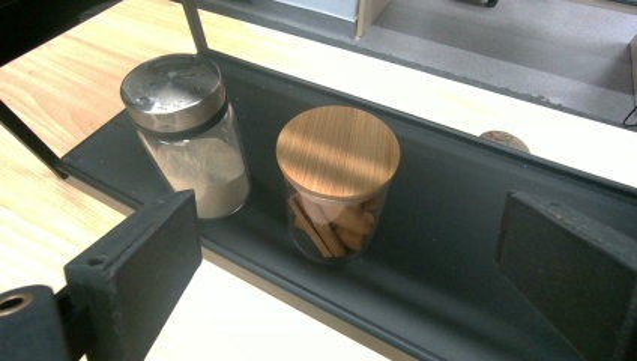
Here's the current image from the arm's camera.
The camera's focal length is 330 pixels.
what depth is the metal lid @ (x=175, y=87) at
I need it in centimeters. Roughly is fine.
17 centimeters.
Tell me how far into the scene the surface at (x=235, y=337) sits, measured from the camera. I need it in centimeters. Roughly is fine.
20 centimeters.
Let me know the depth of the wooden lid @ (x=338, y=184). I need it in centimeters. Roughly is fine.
16 centimeters.
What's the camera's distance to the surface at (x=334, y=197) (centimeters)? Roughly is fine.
15 centimeters.
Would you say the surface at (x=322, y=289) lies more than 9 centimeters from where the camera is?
Yes.
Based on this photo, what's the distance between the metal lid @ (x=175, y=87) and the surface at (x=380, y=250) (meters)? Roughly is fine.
0.16 meters.
